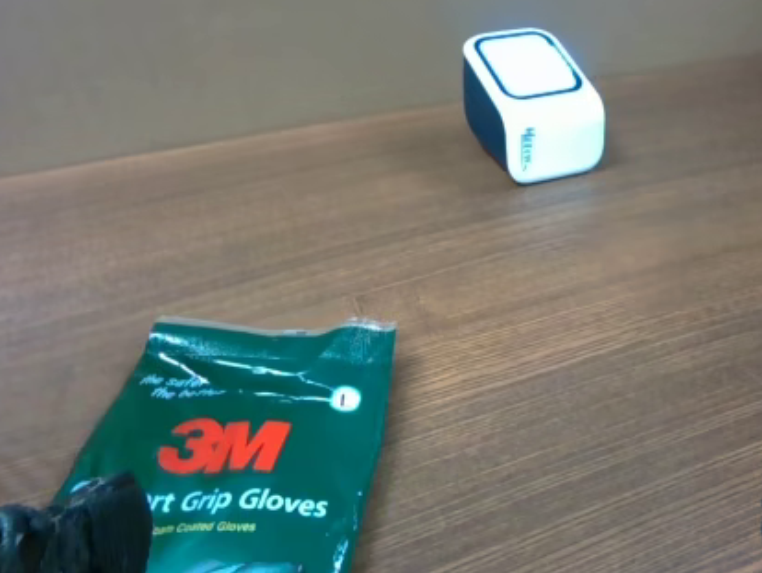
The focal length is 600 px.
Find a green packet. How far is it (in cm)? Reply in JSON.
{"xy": [243, 420], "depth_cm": 27.9}
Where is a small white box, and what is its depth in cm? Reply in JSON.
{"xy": [534, 105], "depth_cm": 46.1}
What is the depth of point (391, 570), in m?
0.24
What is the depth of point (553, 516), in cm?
25.7
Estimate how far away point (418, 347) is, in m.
0.34
